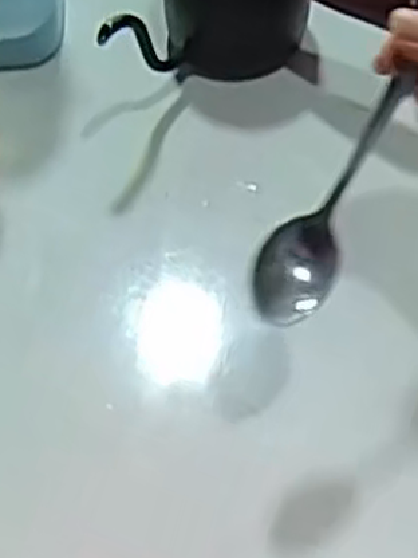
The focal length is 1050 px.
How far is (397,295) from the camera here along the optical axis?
0.495 m

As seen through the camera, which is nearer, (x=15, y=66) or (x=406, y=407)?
(x=406, y=407)

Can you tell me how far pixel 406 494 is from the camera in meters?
0.444

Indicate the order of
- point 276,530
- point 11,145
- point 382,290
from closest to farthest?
point 276,530 < point 382,290 < point 11,145

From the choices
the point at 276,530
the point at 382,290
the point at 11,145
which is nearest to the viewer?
the point at 276,530

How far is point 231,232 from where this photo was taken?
0.526 metres

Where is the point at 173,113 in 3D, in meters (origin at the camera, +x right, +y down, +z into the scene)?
(-0.019, -0.089, 0.559)

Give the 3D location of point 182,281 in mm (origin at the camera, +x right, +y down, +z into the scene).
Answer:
(-13, 1, 505)

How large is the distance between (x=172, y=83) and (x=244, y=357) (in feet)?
0.547

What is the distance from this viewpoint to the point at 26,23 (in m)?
0.553

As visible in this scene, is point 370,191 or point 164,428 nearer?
point 164,428

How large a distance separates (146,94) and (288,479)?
8.88 inches

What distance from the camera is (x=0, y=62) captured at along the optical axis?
0.567 m

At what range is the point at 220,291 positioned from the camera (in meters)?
0.501

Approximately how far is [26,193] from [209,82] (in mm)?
121

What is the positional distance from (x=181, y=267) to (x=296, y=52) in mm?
150

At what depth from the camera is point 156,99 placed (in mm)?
564

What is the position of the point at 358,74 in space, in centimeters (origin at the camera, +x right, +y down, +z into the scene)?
(8.1, -11.1, 57.4)

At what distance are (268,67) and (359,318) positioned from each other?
16.9 cm

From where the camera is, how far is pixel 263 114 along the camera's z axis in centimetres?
56.0

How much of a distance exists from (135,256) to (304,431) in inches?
4.70

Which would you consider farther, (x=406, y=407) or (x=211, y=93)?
(x=211, y=93)

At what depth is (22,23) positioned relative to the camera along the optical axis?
0.551 meters
